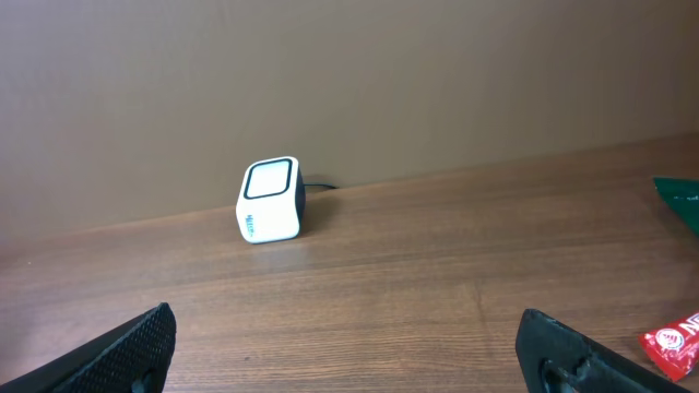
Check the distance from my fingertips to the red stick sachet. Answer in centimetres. 29.1 centimetres away.
